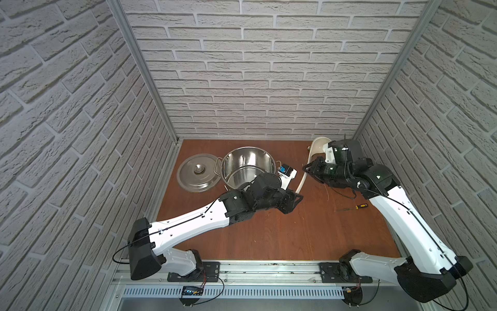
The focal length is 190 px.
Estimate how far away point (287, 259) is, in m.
0.792
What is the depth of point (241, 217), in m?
0.489
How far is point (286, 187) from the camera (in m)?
0.591
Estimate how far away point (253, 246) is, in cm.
82.2
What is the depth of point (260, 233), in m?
0.858
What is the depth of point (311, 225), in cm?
87.9
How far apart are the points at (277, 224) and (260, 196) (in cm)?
44.3
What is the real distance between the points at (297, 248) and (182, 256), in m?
0.480
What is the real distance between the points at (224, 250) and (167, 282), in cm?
23.9
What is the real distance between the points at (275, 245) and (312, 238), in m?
0.171
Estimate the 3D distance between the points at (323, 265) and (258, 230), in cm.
29.9
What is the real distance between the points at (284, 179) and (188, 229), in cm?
31.1
